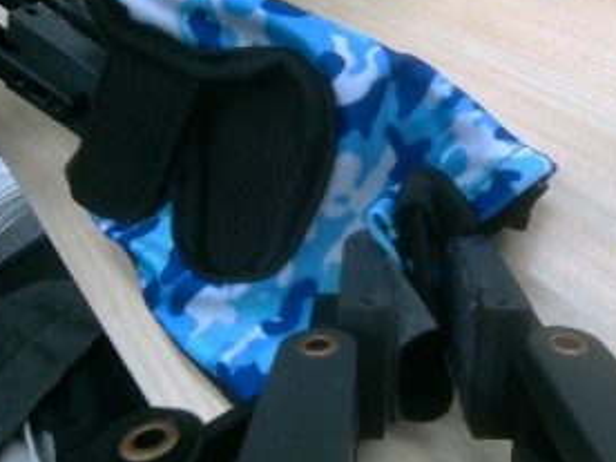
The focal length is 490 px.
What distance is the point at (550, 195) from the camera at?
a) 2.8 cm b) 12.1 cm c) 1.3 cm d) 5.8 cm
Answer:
b) 12.1 cm
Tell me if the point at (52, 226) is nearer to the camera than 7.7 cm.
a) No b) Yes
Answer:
a) No
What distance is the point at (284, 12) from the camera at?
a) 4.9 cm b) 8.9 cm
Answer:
b) 8.9 cm
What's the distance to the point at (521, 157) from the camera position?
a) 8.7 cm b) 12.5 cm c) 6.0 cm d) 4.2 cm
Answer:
a) 8.7 cm
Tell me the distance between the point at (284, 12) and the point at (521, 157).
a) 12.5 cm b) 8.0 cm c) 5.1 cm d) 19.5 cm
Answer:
c) 5.1 cm
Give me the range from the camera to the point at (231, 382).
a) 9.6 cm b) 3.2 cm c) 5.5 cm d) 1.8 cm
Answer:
a) 9.6 cm
